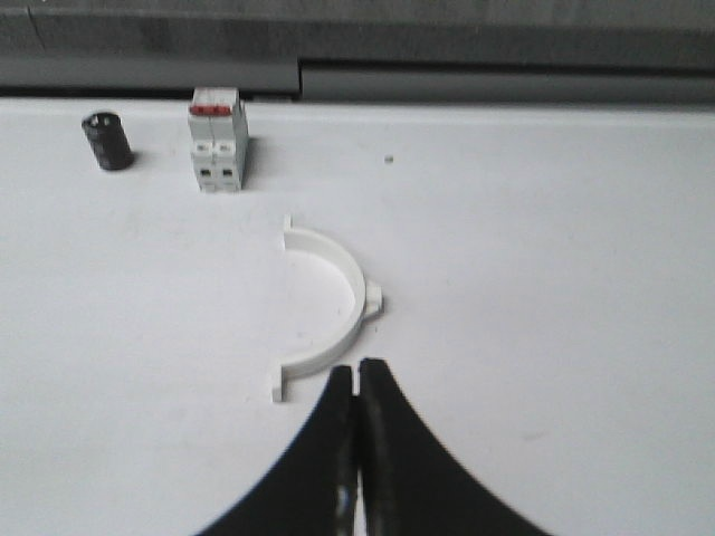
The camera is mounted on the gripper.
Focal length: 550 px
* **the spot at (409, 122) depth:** 55 centimetres.
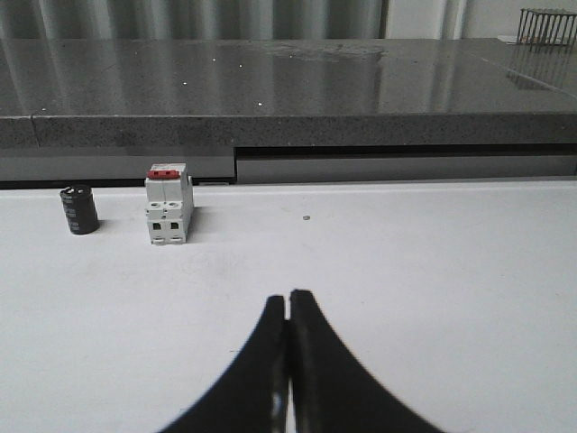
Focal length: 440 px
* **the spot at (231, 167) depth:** 58 centimetres.
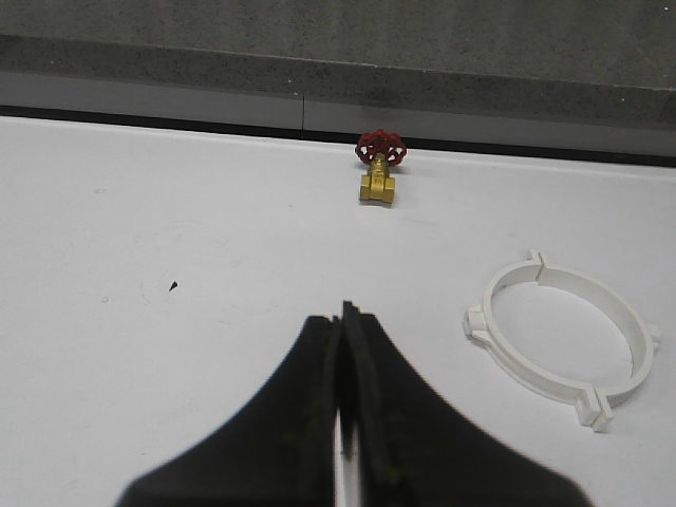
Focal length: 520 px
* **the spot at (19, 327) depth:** 39 centimetres.
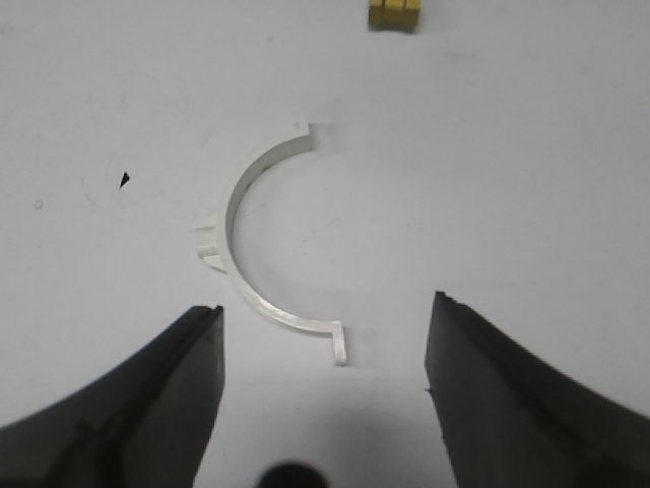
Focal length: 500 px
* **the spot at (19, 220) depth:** 30 centimetres.
